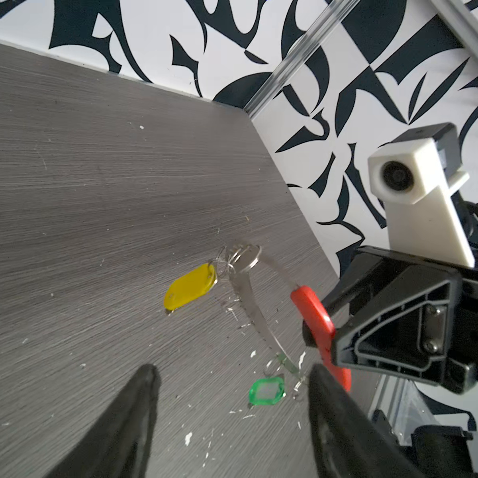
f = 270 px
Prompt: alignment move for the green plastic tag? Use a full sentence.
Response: Lining up the fingers on the green plastic tag means moving them 5.3 centimetres right and 27.0 centimetres down.

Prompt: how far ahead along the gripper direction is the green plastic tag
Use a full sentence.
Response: The forward offset of the green plastic tag from the gripper's fingertips along the gripper's axis is 17.6 centimetres.

